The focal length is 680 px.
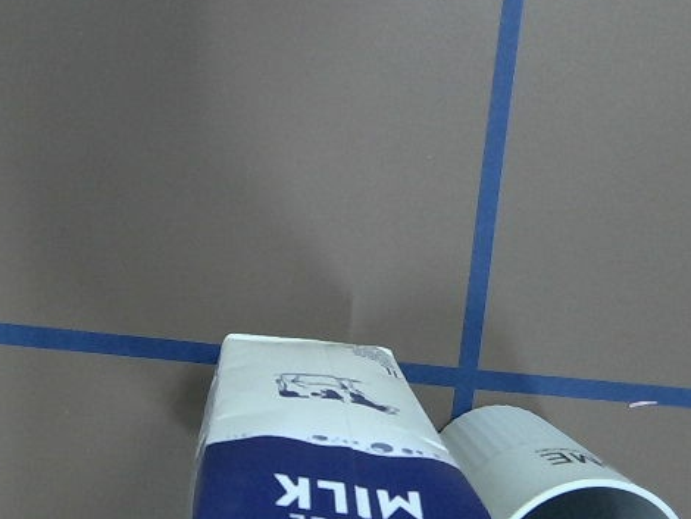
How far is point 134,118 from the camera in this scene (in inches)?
12.15

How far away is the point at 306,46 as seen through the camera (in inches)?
12.45

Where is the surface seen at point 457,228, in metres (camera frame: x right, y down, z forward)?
(0.054, -0.015, 0.335)

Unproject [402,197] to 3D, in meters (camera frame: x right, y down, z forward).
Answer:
(0.027, -0.030, 0.330)

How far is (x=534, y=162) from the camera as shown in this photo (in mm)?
338

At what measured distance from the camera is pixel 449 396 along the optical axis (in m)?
0.344

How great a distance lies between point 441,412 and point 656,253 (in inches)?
5.26

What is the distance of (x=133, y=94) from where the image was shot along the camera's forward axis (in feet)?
1.009

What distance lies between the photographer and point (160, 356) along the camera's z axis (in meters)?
0.321

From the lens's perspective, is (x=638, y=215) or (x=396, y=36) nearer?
(x=396, y=36)

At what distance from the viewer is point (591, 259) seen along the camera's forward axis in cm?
34.7

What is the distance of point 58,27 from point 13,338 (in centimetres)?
14.4

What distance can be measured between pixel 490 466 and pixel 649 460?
13.2cm

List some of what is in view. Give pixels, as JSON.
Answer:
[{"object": "milk", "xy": [331, 502]}]

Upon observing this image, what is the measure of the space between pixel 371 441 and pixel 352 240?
140 millimetres

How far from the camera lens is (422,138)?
328 millimetres
